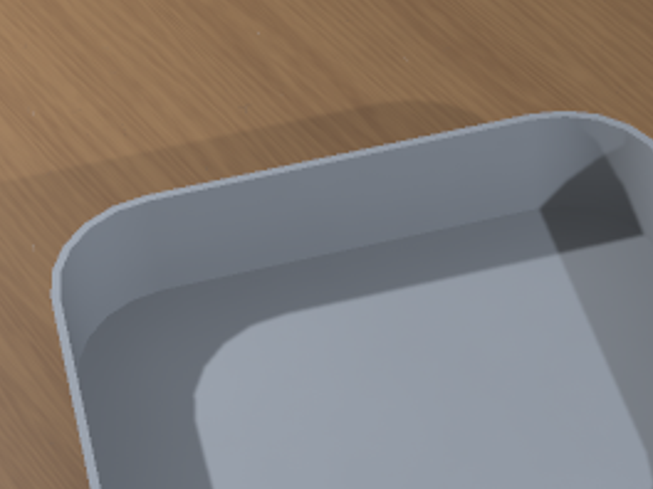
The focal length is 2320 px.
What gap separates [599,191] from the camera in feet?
3.32

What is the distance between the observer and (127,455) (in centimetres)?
94.1

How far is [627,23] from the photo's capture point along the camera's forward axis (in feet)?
3.65

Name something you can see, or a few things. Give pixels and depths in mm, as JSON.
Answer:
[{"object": "bin", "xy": [441, 433], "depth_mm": 939}]

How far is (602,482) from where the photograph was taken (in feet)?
3.00

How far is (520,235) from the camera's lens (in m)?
1.01

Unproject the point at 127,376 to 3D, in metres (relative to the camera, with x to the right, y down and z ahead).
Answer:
(-0.083, 0.055, 0.971)

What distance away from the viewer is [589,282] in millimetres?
991

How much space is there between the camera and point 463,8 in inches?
44.38

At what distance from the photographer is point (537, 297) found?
987mm
